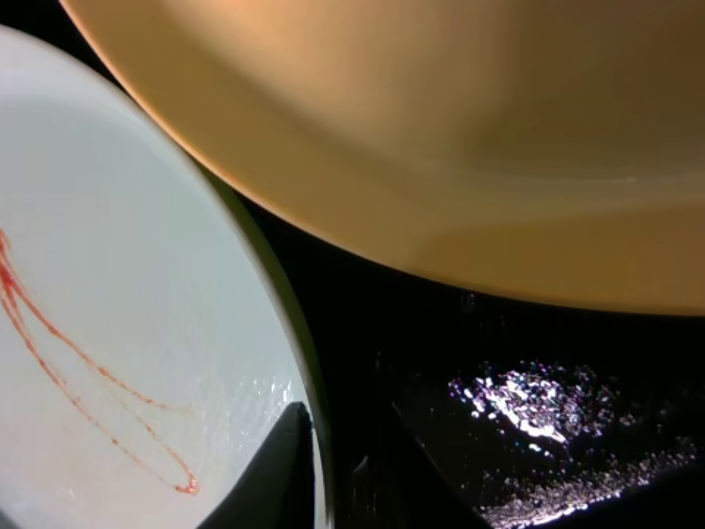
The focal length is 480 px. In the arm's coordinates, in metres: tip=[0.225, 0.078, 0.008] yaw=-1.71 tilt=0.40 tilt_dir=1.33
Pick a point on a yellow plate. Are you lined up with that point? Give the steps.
Yellow plate: pixel (478, 132)
Spot straight below the gripper: (358, 383)
Error right in the picture ≈ 0.021 m
Error up in the picture ≈ 0.058 m
Picture right, in the arm's axes = (cos(yaw), sin(yaw)) = (cos(-1.71), sin(-1.71)) = (-0.139, -0.990)
Picture up, in the arm's axes = (-sin(yaw), cos(yaw)) = (0.990, -0.139)
Move = error right * picture right + error up * picture up = 0.021 * (-0.139, -0.990) + 0.058 * (0.990, -0.139) = (0.055, -0.029) m
Target = tip + move = (0.225, 0.078) + (0.055, -0.029) = (0.280, 0.049) m
Distance to move = sqrt(0.055^2 + (-0.029)^2) = 0.062 m
Lined up (within 0.02 m)? 0.062 >= 0.02, so no
